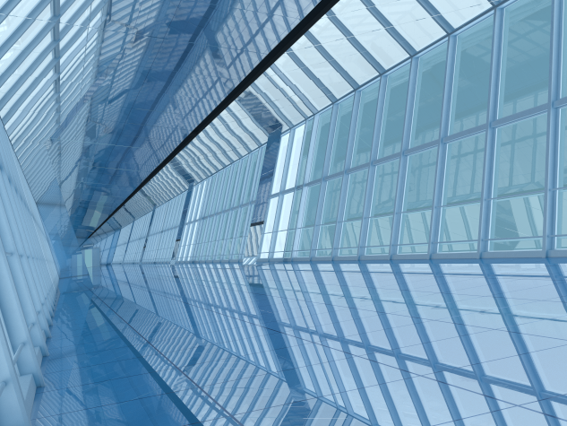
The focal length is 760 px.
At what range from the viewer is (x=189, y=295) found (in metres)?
14.5

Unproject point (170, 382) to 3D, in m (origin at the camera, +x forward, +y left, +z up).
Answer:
(5.39, 0.70, -1.00)

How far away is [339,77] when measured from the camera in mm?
17692

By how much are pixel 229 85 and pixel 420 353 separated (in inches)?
399

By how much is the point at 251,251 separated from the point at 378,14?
52.1 ft

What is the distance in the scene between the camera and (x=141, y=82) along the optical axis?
48.7ft

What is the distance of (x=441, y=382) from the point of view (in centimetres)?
416

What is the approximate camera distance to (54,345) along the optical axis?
885 cm

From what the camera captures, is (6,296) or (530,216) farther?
(530,216)

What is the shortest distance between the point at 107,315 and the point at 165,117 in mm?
6982

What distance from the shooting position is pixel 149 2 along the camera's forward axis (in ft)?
32.9

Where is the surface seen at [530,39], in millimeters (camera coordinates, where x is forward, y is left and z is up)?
(42872, -14429, 9635)

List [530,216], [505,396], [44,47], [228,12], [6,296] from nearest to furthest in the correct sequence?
[505,396]
[6,296]
[228,12]
[44,47]
[530,216]

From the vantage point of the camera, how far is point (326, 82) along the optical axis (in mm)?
17933

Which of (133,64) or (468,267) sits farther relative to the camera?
(133,64)

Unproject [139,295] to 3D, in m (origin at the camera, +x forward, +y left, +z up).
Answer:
(16.83, 2.88, -1.52)

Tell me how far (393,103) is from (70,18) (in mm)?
30251

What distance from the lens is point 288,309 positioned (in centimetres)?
916

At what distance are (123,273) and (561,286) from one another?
35383 mm

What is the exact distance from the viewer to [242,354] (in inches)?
243

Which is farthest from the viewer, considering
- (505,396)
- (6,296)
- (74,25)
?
(74,25)

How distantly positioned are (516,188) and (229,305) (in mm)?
31085

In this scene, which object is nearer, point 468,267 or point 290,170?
point 468,267
